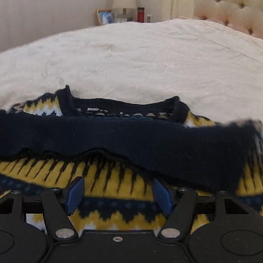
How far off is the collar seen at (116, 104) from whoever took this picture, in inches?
9.5in
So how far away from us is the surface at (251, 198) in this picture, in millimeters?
122mm
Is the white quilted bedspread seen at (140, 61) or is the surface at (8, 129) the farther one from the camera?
the white quilted bedspread seen at (140, 61)
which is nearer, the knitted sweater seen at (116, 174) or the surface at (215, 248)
the surface at (215, 248)
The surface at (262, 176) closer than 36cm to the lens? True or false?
true
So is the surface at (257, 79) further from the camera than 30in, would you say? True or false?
false
